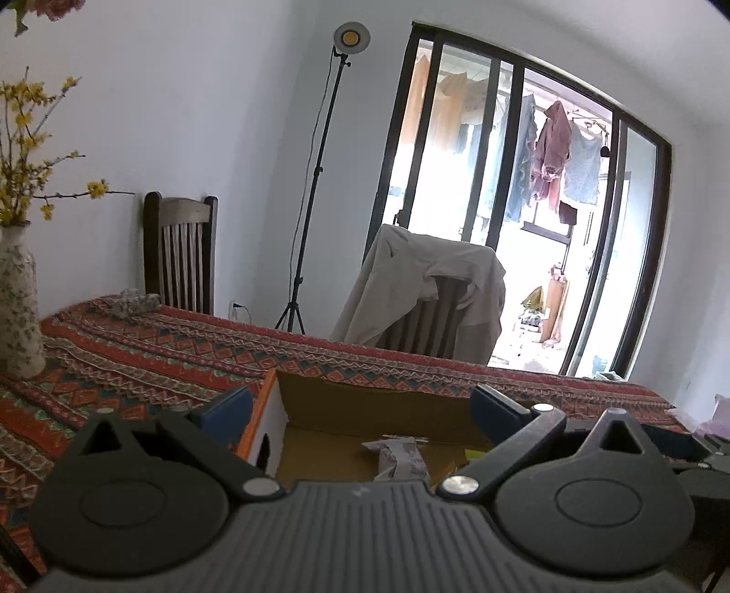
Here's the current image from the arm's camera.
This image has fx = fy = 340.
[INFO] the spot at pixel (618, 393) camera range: 62.3 cm
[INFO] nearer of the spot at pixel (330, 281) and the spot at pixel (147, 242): the spot at pixel (147, 242)
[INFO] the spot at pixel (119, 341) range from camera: 43.4 cm
